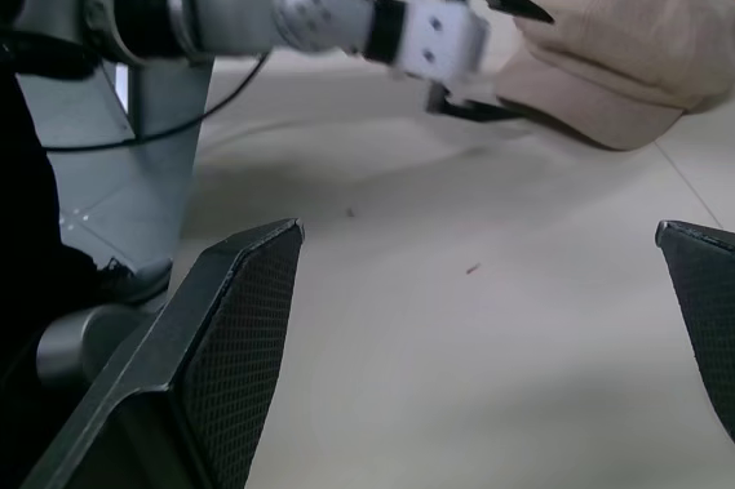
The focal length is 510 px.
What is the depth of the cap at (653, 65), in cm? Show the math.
Actual size ≈ 19.5 cm
Edge pixels: (519, 30), (732, 87)
Size in the image = sqrt((732 - 519)^2 + (87 - 30)^2) = 220 px
Depth = focal length * actual size / size in the image = 510 * 19.5 / 220 = 45.2 cm
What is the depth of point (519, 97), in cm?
44.2
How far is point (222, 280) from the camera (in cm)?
6.8
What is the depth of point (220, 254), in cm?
7.5
